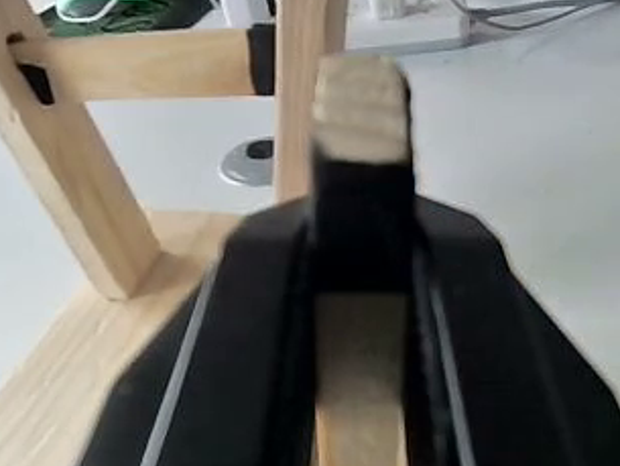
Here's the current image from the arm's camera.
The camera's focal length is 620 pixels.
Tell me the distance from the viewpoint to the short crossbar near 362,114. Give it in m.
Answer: Around 0.080 m.
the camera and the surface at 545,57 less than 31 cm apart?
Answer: No.
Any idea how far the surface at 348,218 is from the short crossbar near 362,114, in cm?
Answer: About 1.4 cm, straight-line.
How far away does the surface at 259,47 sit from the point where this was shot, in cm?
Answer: It's 22.1 cm away.
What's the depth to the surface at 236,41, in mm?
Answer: I'd estimate 223 mm.
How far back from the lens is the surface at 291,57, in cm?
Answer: Roughly 20.7 cm from the viewpoint.
